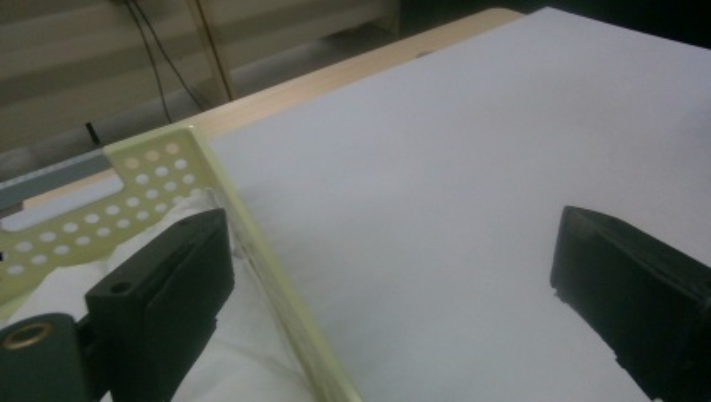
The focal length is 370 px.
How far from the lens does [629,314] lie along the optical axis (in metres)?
0.071

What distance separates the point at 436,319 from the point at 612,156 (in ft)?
0.824

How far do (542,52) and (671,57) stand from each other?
159 millimetres

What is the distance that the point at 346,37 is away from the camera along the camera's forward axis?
2.157 metres

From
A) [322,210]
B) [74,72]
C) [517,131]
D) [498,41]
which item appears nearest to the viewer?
[322,210]

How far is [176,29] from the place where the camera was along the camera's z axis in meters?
1.237

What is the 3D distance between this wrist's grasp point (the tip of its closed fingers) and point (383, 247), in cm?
17.9

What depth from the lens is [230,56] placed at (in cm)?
143.4

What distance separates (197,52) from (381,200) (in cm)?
128.4

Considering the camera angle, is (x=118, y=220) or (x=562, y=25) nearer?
(x=118, y=220)

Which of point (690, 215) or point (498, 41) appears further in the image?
point (498, 41)

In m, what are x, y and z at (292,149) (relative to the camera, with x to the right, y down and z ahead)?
(-0.067, -0.054, 0.385)

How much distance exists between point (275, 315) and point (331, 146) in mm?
199

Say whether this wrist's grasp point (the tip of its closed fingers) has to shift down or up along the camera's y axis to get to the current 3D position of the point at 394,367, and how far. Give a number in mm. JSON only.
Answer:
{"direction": "down", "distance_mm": 95}

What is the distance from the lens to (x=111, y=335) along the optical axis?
0.197 ft

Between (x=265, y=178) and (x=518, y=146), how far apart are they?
255 mm

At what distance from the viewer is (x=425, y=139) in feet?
1.255

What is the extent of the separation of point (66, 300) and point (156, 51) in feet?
4.008

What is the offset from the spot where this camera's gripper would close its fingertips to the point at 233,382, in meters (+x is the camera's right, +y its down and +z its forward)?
(-0.078, 0.094, 0.088)

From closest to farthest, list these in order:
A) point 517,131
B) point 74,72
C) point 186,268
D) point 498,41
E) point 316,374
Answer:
point 186,268
point 316,374
point 517,131
point 498,41
point 74,72

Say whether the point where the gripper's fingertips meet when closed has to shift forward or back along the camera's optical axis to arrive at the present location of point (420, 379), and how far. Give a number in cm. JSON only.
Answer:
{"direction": "forward", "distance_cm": 10.4}

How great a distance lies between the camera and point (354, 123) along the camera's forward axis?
41.1 centimetres

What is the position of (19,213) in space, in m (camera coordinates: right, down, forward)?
(-0.232, 0.009, 0.249)

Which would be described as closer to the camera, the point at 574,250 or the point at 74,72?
the point at 574,250

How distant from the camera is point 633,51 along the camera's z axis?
494 millimetres

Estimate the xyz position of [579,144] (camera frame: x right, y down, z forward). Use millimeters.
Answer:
(224, -57, 362)

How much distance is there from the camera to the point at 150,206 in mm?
296
